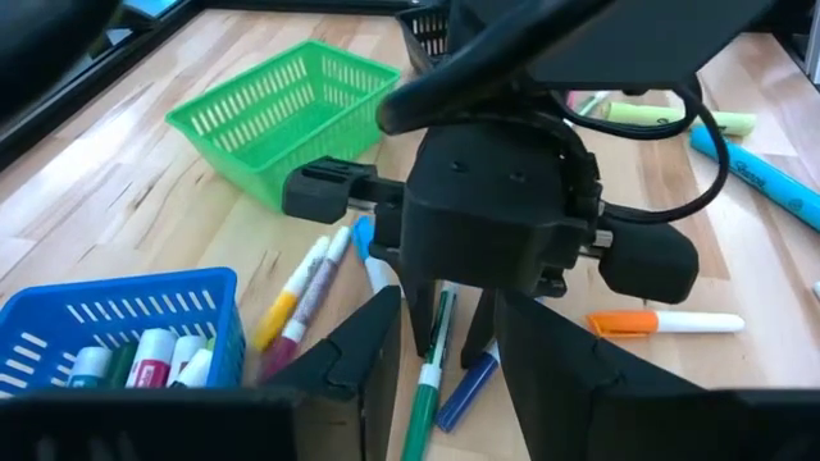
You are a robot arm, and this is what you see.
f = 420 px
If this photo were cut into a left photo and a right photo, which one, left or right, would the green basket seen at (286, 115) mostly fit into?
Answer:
left
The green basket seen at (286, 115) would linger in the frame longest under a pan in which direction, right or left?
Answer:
left
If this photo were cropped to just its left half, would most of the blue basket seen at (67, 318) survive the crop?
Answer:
yes
